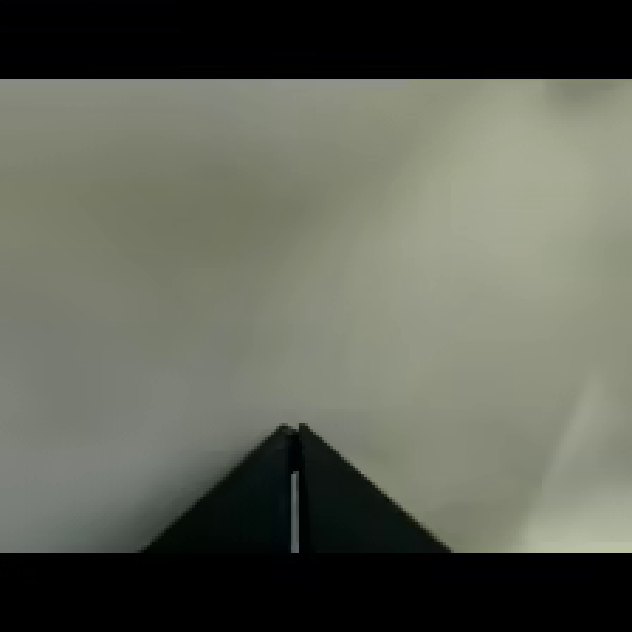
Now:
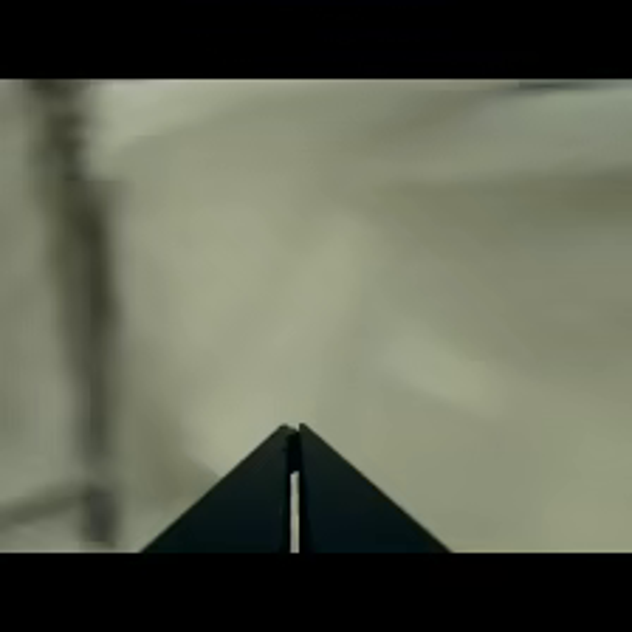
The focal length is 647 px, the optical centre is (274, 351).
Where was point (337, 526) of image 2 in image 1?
on the gripper
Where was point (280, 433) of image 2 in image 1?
on the gripper
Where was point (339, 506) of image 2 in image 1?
on the gripper
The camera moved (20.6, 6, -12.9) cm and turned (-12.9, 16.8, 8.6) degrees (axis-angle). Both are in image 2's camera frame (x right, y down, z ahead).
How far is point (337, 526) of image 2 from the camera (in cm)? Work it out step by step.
Same point in image 1: it moves with the camera, so can't triangulate
Depth ≈ 13.0 cm
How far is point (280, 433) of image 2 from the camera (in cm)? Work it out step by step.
Same point in image 1: it moves with the camera, so can't triangulate
Depth ≈ 18.8 cm
